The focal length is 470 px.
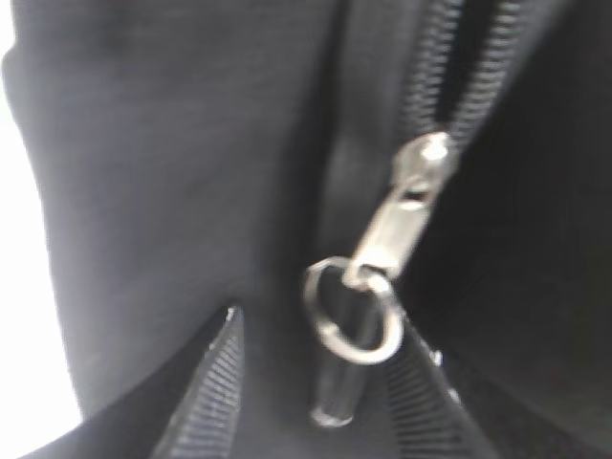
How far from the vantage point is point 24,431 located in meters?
0.156
